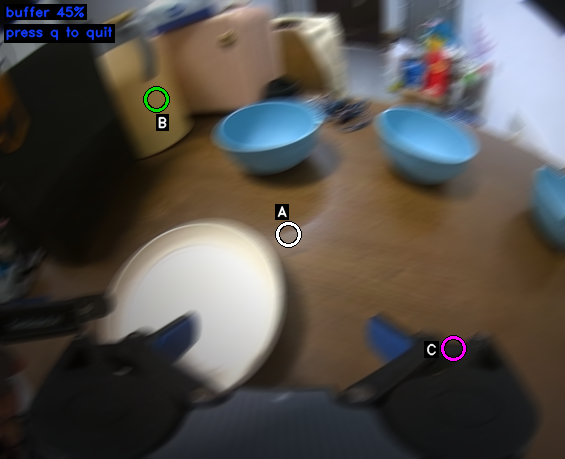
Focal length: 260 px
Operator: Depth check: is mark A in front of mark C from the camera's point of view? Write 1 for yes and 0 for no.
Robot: 0
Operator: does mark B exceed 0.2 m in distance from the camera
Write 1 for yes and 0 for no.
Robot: 1
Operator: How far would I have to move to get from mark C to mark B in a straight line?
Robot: ~0.560 m
